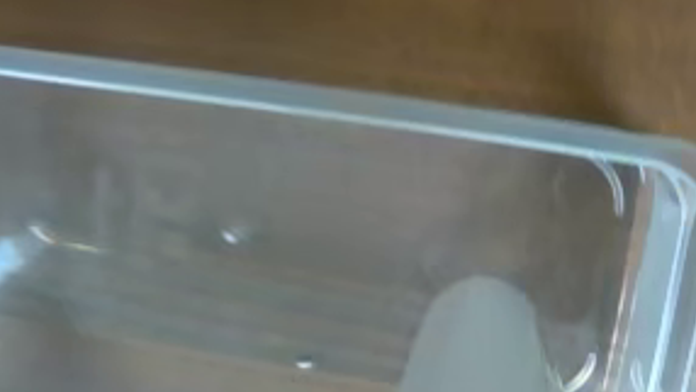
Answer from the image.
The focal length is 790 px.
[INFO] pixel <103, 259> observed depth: 33.2 cm.
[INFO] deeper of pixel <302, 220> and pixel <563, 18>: Pixel <302, 220>.
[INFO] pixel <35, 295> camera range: 34.5 cm.
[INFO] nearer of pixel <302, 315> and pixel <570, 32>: Pixel <570, 32>.
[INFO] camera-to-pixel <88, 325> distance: 34.1 cm.
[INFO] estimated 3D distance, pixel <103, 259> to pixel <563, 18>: 20.3 cm.
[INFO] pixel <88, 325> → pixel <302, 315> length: 9.4 cm.
